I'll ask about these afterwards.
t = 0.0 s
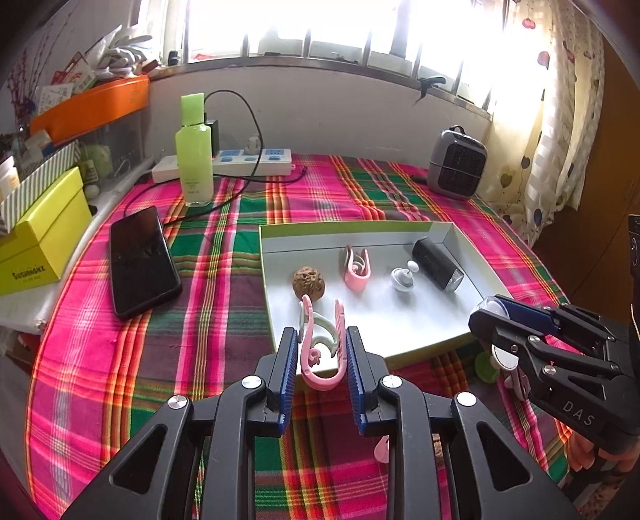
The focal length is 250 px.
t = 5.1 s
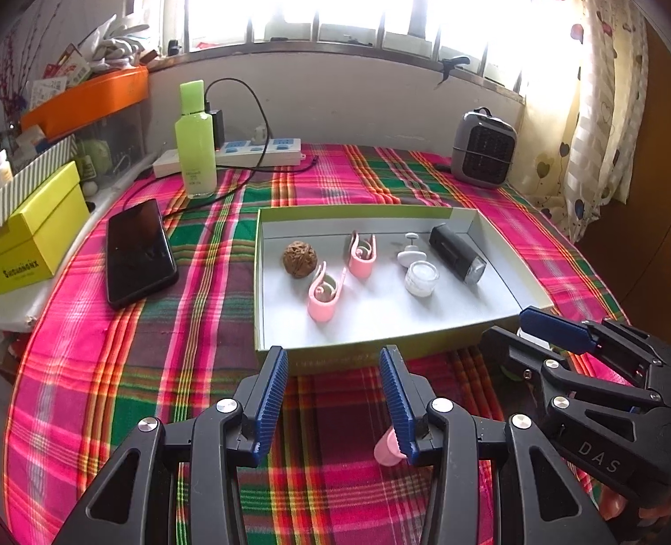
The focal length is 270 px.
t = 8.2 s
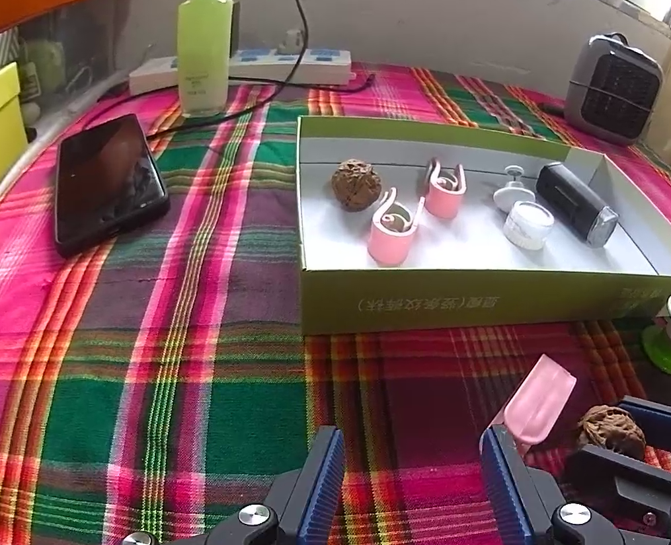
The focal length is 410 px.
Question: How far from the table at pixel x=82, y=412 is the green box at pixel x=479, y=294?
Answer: 16.8 cm

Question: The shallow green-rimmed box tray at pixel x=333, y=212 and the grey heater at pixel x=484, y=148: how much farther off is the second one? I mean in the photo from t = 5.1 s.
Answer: 13.0 cm

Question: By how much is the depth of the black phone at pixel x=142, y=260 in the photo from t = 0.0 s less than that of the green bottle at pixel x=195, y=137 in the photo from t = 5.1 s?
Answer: 5.8 cm

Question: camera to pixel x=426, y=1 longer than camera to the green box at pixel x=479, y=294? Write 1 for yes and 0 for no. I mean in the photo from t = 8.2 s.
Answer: 1

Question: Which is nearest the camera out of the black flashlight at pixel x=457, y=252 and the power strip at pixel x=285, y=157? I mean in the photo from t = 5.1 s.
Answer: the black flashlight

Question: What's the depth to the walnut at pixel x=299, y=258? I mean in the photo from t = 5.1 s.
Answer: 20.9 cm

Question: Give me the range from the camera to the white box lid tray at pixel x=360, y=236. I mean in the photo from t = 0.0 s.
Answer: 26.2 cm

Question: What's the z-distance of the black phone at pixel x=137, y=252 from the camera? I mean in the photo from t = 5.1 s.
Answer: 21.9 cm

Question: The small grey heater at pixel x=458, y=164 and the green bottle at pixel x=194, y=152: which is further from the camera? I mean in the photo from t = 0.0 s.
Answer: the small grey heater

